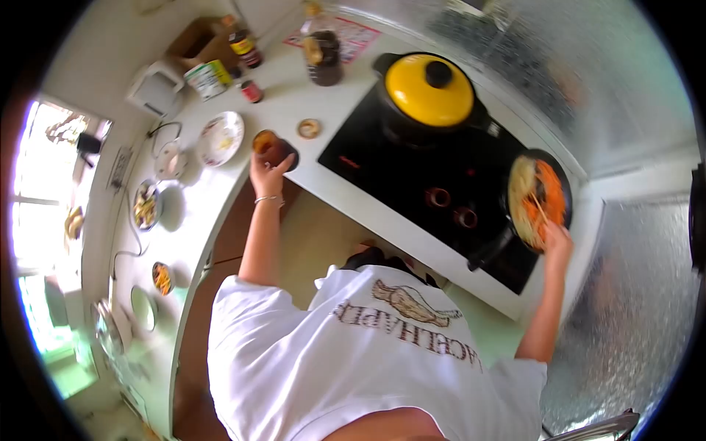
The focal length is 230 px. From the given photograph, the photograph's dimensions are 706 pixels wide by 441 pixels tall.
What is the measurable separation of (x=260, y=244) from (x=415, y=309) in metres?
0.28

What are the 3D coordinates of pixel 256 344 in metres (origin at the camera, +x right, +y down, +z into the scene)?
(-0.110, 0.128, 0.188)

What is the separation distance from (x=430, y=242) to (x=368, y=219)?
0.17 meters

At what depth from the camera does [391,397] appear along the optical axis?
15.9 centimetres

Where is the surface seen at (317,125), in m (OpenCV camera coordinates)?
(-0.123, -0.253, 0.558)

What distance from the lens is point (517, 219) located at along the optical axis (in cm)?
47.1

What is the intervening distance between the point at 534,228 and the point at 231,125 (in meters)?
0.87

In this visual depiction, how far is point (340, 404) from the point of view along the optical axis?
147 mm

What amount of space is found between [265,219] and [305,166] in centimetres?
21.7

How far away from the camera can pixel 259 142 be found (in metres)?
0.37

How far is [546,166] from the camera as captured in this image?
468 mm

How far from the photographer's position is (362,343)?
217 mm

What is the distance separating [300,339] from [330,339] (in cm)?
3.1

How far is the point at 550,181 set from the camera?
0.47 metres

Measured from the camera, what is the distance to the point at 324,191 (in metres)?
0.55

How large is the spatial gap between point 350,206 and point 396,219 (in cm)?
11.7

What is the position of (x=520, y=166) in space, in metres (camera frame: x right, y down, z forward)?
(0.400, -0.137, 0.463)

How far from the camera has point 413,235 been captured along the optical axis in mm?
557
